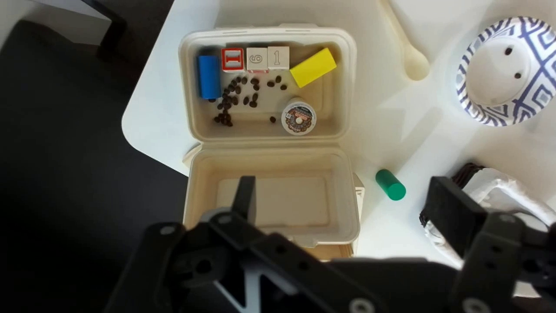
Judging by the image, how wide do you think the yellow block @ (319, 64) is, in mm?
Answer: 29 mm
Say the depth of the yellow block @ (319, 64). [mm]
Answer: 447 mm
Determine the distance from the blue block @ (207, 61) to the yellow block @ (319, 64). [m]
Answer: 0.158 m
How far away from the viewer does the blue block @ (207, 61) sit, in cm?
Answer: 45.1 cm
